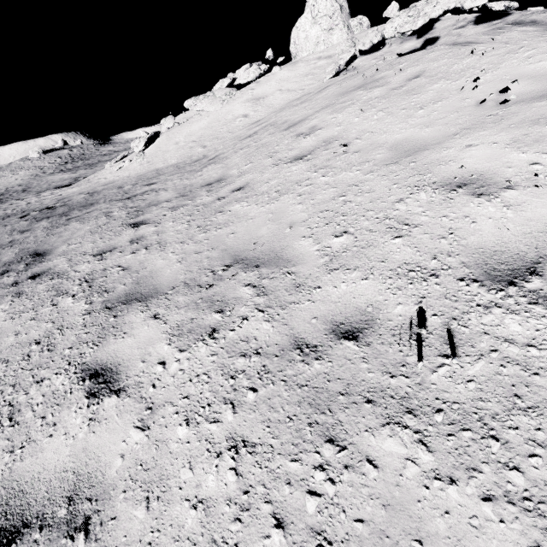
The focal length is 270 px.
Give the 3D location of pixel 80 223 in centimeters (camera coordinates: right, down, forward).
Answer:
(-531, -138, 753)

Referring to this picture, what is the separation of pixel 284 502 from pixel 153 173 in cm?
1180

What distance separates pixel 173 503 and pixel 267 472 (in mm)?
611

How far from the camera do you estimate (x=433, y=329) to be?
2145 mm

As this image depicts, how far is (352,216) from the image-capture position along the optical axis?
10.4 ft

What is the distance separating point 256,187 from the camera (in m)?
5.17

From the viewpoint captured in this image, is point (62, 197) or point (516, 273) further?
point (62, 197)

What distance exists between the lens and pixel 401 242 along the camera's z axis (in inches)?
107

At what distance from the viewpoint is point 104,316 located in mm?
3311

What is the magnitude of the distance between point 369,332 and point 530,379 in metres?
1.01

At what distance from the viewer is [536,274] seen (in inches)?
85.5

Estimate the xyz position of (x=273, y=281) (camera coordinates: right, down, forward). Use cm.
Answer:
(0, 9, 291)

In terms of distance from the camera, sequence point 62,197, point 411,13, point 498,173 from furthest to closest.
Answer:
point 62,197 → point 411,13 → point 498,173

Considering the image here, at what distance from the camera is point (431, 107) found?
4582 millimetres

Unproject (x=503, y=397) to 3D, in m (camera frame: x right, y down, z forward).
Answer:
(1.43, 0.77, 1.70)

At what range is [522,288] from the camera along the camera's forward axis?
2143mm

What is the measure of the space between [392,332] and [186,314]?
2.00m

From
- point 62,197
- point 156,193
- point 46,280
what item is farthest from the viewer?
point 62,197

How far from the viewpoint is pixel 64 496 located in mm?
1857

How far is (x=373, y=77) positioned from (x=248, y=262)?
6.40 metres

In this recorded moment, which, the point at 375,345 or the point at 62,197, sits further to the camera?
the point at 62,197

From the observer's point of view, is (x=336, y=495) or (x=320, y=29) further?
(x=320, y=29)

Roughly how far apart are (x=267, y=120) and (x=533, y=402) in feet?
32.1
